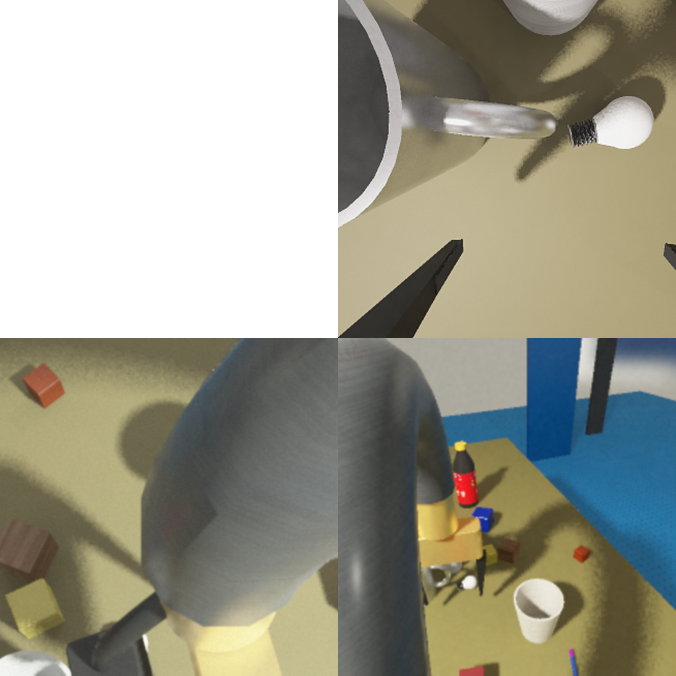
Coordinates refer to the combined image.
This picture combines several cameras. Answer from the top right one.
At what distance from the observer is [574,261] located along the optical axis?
0.533 ft

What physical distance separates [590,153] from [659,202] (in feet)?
0.178

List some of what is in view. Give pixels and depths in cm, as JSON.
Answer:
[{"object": "mug", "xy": [356, 111], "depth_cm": 14.8}, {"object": "bulb", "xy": [615, 125], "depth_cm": 12.0}]

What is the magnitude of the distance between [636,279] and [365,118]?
192 millimetres

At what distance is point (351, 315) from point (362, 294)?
0.068 feet

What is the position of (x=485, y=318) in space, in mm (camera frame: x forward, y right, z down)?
(181, -15, 106)

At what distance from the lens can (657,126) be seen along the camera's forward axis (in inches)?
5.45

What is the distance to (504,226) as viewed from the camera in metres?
0.165

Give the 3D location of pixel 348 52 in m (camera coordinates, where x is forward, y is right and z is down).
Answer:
(0.129, -0.070, -0.051)

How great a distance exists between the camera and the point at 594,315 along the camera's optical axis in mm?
167

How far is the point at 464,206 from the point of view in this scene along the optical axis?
0.547 feet

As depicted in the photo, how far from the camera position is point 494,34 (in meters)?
0.144

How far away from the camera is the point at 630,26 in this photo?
132mm

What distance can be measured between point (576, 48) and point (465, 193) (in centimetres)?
10.7

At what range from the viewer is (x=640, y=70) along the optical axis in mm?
135
